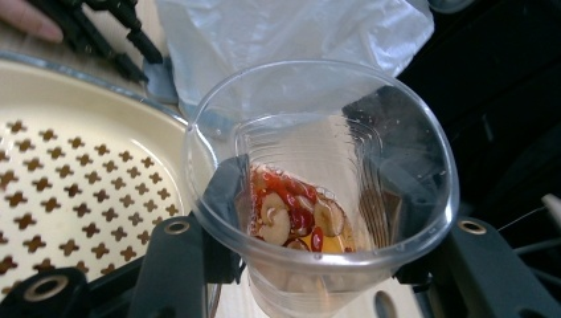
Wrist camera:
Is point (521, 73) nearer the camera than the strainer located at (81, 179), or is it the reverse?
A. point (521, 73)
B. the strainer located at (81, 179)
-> B.
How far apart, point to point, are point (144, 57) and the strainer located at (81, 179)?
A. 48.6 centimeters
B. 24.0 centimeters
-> B.
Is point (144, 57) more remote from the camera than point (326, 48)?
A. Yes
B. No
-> A.
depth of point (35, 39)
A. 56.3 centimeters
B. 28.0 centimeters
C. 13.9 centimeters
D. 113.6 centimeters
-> B.
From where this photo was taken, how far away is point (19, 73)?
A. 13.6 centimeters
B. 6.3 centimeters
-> A.
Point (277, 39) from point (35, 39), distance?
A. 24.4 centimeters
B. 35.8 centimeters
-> A.
